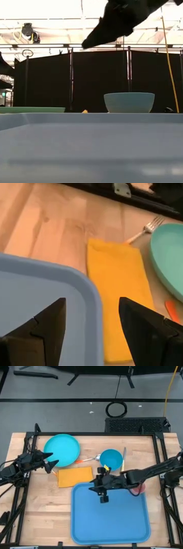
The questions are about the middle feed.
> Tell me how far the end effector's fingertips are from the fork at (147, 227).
roughly 15.4in
